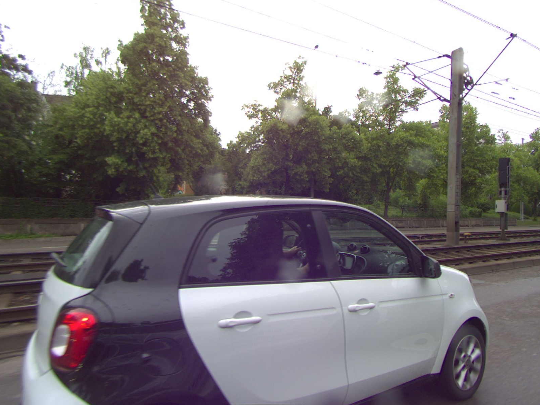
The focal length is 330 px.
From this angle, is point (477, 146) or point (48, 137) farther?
point (477, 146)

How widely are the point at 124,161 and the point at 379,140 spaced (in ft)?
63.4

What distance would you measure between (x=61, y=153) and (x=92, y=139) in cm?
179

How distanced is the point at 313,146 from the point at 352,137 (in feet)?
9.58

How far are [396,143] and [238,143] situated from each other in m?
12.5

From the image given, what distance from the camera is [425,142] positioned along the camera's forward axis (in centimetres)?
2662

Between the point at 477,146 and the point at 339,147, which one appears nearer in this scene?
the point at 339,147

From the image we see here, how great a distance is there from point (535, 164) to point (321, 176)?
3316 cm

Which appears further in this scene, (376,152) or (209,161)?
(376,152)

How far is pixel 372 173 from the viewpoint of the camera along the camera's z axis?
90.7 ft

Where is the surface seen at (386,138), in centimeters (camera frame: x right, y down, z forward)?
(958, -503, 2748)

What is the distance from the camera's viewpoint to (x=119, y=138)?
55.7ft

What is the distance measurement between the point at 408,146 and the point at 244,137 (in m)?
15.6

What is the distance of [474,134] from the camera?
106 feet

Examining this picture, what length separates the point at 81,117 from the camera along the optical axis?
57.9 ft

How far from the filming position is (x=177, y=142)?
786 inches

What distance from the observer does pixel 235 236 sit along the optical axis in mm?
3137

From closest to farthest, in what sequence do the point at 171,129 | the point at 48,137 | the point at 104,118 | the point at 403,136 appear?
1. the point at 104,118
2. the point at 171,129
3. the point at 48,137
4. the point at 403,136

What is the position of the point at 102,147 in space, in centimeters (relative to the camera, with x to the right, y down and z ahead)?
(-946, -297, 1861)

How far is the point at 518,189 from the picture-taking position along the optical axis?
121ft

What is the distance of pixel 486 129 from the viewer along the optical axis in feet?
104

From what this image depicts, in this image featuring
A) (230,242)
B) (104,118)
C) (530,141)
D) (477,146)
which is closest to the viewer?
(230,242)

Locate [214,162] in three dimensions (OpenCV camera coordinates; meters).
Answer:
(-4.28, -2.95, 25.49)
